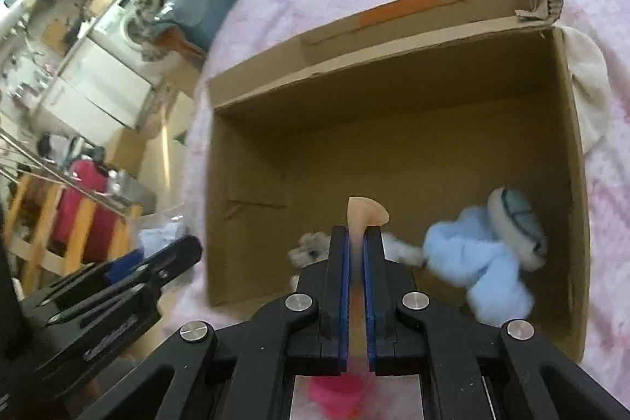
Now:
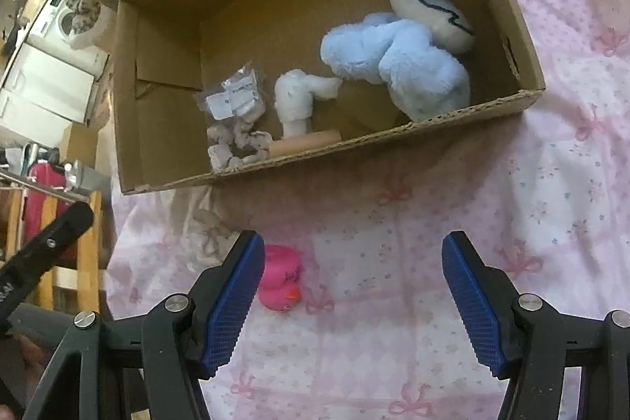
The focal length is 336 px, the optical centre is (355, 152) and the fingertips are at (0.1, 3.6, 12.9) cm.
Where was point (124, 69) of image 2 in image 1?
[215, 185]
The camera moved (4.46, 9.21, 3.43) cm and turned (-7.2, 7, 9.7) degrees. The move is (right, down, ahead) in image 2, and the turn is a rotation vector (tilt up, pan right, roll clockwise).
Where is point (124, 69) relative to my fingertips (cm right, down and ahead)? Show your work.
In image 1: (215, 185)
Lens distortion: too large to triangulate
Estimated depth ~ 22.9 cm
Right of the camera ~ -19.7 cm
Down from the camera ~ -7.0 cm
From the fingertips = (right, down, depth) - fingertips = (-19.7, -7.0, 22.9) - (0.1, 3.6, 12.9) = (-19.8, -10.6, 10.0) cm
Between the fingers? no
